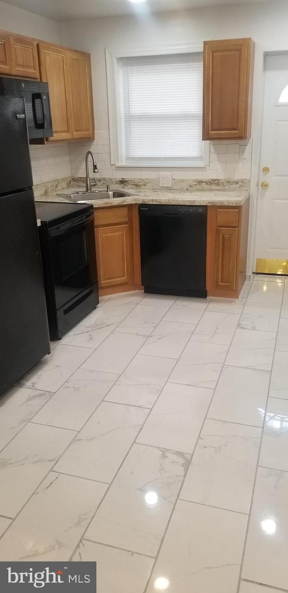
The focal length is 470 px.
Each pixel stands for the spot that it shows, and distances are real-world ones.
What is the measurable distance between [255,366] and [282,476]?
1.02 m

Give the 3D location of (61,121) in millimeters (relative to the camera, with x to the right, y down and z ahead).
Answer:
(-718, -1529, 4086)

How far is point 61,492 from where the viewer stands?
1.99m

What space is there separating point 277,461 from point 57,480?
997 mm

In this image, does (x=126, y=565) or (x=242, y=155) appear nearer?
(x=126, y=565)

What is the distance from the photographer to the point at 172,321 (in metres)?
3.77

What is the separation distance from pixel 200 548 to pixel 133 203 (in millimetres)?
2977

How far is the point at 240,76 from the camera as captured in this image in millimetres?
3771

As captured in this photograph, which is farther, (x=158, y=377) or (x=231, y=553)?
(x=158, y=377)

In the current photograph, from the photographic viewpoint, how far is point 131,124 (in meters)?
4.63

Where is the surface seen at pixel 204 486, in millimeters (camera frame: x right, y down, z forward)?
(258, 814, 2006)

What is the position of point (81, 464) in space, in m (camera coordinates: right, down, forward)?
(-0.29, 0.77, 2.16)

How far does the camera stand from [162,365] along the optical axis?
3.07m

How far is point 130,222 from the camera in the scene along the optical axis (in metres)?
4.22

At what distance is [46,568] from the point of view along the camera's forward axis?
1654 mm

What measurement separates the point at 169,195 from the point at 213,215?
1.66 ft

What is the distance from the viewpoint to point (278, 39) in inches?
155

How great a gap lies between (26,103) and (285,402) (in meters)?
2.67

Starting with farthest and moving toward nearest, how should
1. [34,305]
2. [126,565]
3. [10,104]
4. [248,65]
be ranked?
1. [248,65]
2. [34,305]
3. [10,104]
4. [126,565]

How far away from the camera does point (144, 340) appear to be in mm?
3438

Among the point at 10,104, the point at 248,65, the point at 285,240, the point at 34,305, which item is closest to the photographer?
the point at 10,104

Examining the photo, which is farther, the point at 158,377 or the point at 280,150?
the point at 280,150

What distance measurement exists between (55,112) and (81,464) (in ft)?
9.85
